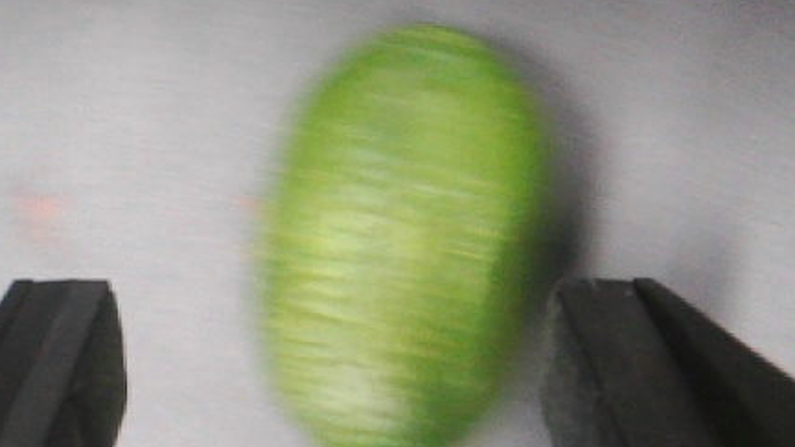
Q: Current distance from fingertips to the green fruit?
A: 3.0 cm
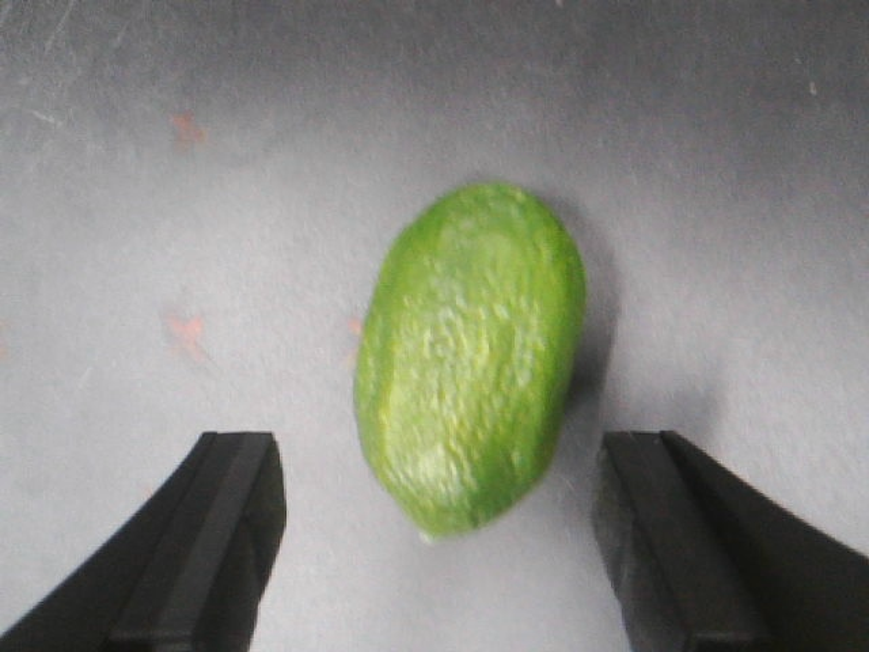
Q: Current distance from fingertips to the green fruit?
A: 3.2 cm
